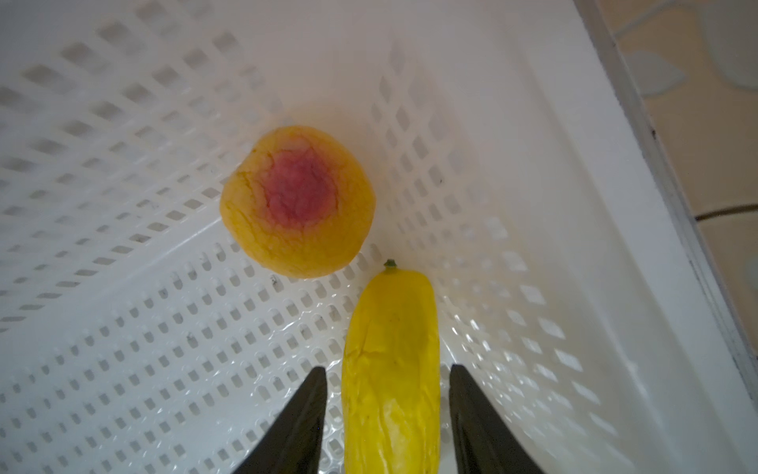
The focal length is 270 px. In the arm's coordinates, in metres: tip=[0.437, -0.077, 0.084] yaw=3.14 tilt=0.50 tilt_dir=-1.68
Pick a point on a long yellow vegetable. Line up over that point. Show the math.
Long yellow vegetable: at (391, 366)
Where the gripper would land: (384, 364)
Gap right in the picture ≈ 0.003 m
Gap up in the picture ≈ -0.001 m
Picture right, in the arm's axes = (cos(yaw), sin(yaw)) = (cos(3.14), sin(3.14)) = (-1.000, 0.002)
Picture up, in the arm's axes = (-sin(yaw), cos(yaw)) = (-0.002, -1.000)
Move = gap right × picture right + gap up × picture up = 0.003 × (-1.000, 0.002) + (-0.001) × (-0.002, -1.000) = (-0.003, 0.001) m
Goal = tip + move = (0.437, -0.077) + (-0.003, 0.001) = (0.434, -0.076) m
Length of the move = √((-0.003)² + 0.001²) = 0.003 m
Lined up before the move (within 0.02 m)? 0.003 < 0.02, so yes
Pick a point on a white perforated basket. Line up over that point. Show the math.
White perforated basket: at (162, 344)
Where the gripper would land: (384, 364)
Gap right in the picture ≈ -0.126 m
Gap up in the picture ≈ -0.008 m, after correcting for the viewing angle (in raw pixels, the point is above the landing spot)
Picture right, in the arm's axes = (cos(yaw), sin(yaw)) = (cos(3.14), sin(3.14)) = (-1.000, 0.002)
Picture up, in the arm's axes = (-sin(yaw), cos(yaw)) = (-0.002, -1.000)
Move = gap right × picture right + gap up × picture up = -0.126 × (-1.000, 0.002) + (-0.008) × (-0.002, -1.000) = (0.126, 0.008) m
Goal = tip + move = (0.437, -0.077) + (0.126, 0.008) = (0.563, -0.069) m
Length of the move = √(0.126² + 0.008²) = 0.126 m
Lined up before the move (within 0.02 m)? 0.126 ≥ 0.02, so no
